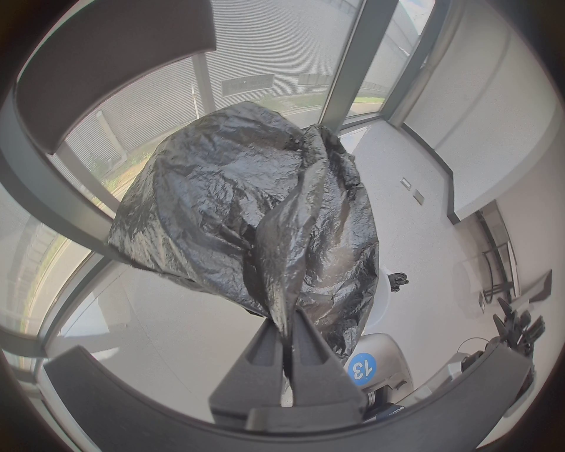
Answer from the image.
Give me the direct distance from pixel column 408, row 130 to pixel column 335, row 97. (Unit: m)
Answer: 1.901 m
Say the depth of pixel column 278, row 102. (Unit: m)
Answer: 0.682 m
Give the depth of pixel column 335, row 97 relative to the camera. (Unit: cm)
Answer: 80.9 cm
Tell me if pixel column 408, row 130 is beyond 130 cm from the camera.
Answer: Yes
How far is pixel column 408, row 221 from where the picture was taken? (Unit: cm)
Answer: 88.8 cm
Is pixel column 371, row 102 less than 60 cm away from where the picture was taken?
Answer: No
